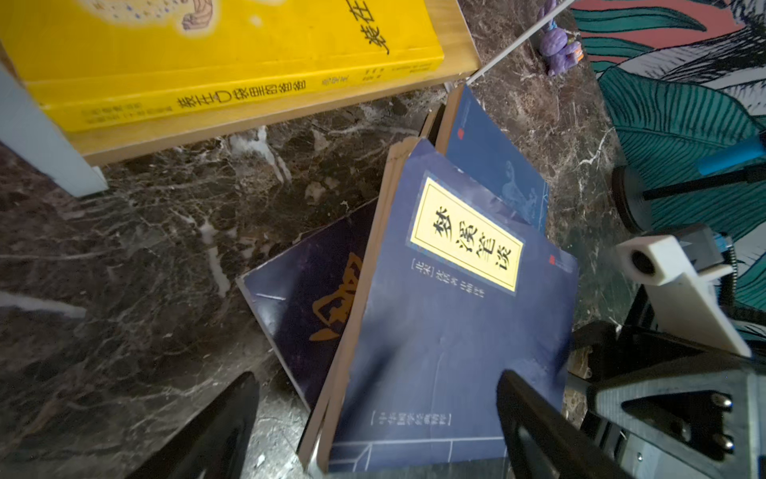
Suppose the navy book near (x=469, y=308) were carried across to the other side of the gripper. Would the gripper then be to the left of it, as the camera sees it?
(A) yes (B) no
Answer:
B
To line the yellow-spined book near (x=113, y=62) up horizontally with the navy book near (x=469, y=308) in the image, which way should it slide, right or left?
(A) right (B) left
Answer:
A
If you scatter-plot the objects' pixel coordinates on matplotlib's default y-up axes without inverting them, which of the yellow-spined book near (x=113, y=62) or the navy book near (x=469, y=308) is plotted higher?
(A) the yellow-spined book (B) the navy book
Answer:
B
